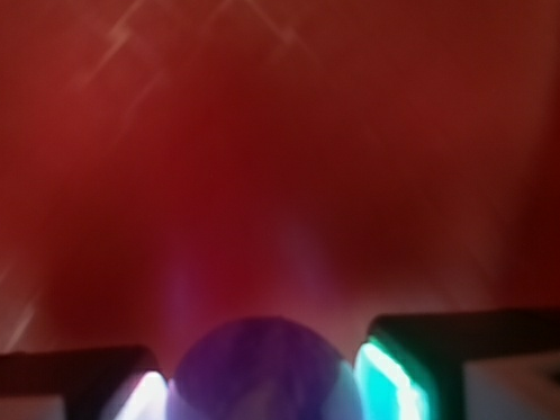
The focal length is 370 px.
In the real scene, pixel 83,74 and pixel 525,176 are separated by 103 millimetres, point to point.
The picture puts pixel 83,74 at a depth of 74 millimetres.
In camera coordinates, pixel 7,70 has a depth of 72 millimetres.
